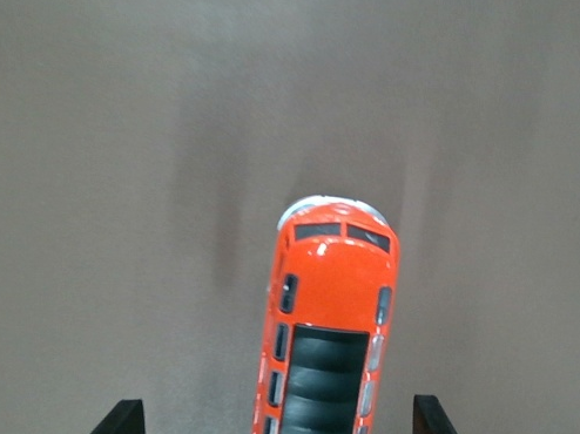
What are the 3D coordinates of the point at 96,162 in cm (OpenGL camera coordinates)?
(-8.1, 2.3, -19.6)

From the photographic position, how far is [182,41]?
0.629 feet

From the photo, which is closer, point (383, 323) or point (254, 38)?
point (383, 323)

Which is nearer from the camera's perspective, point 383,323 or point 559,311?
point 383,323

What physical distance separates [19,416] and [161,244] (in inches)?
4.08

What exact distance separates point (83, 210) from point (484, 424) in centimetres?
20.8

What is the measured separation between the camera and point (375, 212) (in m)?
0.195

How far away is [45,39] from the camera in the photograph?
192mm

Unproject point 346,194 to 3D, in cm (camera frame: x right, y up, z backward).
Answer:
(2.5, 1.0, -19.8)

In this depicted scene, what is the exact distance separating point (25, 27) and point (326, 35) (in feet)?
0.402

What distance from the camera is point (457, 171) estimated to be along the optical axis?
0.197 m

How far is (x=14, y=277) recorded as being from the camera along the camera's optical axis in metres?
0.201

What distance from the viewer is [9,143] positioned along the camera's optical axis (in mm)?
195

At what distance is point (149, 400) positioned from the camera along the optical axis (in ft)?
0.675

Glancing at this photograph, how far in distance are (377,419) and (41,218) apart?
0.574 ft

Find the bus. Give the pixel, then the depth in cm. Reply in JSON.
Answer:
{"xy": [328, 359], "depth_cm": 15.0}

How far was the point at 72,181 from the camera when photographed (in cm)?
19.7
